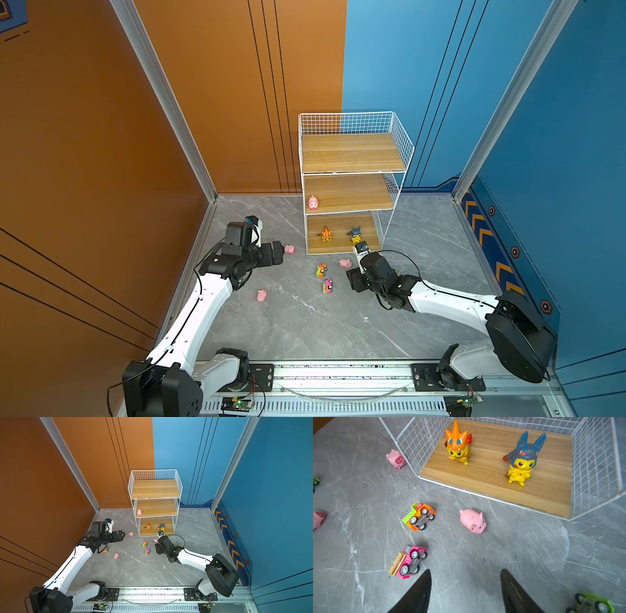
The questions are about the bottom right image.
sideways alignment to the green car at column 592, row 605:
Right by 153 millimeters
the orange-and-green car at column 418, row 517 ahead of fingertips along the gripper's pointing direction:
100 millimeters
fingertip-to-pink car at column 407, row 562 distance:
107 millimeters
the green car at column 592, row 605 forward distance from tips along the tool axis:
7 millimeters
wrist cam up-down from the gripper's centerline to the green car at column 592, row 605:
Down by 65 millimeters
